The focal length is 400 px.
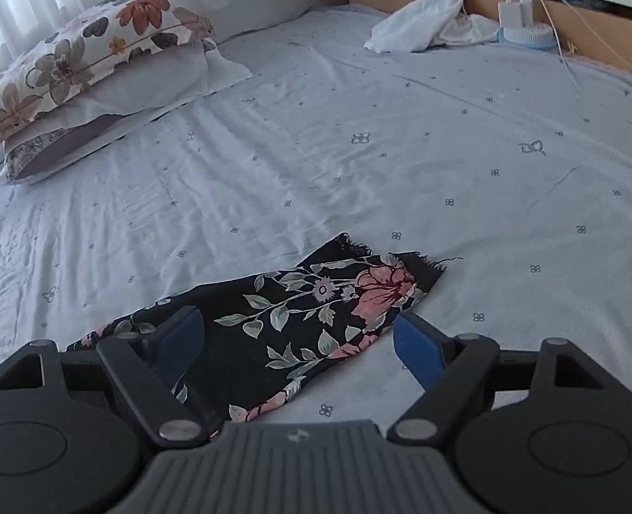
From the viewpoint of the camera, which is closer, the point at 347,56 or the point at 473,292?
the point at 473,292

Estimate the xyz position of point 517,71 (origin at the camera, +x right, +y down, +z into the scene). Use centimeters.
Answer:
(39.5, -34.5, 65.2)

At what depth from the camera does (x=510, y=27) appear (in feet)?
2.37

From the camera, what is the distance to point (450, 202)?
474mm

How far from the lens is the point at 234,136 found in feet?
2.49

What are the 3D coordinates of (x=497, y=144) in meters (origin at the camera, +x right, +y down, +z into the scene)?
(0.262, -0.155, 0.523)

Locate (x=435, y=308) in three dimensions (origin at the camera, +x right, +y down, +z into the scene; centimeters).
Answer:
(11.6, 5.1, 38.1)

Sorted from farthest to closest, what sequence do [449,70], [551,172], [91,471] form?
[449,70] → [551,172] → [91,471]

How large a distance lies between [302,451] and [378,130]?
24.99 inches

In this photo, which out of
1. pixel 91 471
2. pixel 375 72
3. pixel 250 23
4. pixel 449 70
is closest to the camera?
pixel 91 471

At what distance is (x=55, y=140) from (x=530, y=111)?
109.4 cm

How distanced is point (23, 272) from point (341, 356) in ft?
2.06

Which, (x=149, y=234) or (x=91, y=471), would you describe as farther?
(x=149, y=234)

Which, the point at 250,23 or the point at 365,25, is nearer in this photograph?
the point at 365,25

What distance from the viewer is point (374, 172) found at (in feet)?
1.84

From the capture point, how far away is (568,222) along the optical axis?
393mm

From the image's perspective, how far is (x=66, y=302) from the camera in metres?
0.53

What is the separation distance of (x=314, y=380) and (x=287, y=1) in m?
1.54

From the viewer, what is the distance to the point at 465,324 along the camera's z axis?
35.8 centimetres

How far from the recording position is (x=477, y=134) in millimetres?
552

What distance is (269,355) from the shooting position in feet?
1.28

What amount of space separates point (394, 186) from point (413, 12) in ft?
2.08

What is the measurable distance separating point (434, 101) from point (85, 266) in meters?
0.66
